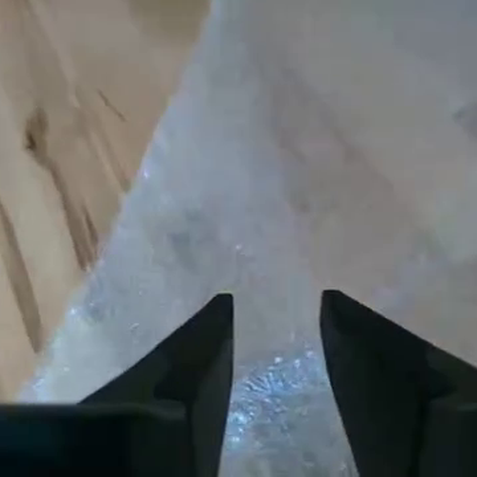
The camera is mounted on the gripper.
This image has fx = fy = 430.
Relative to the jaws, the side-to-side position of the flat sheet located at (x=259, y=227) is 0.4 centimeters to the left.
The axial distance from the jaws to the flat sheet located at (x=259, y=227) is 7.6 centimeters.
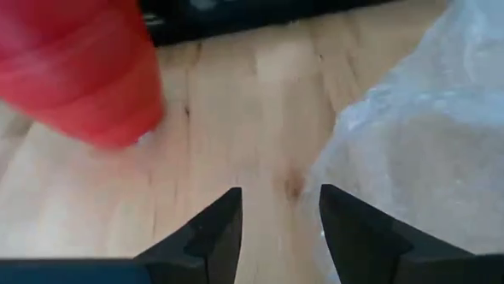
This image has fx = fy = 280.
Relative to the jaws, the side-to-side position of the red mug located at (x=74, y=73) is 10.0 centimeters to the left.
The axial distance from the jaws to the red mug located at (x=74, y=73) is 4.5 centimeters.
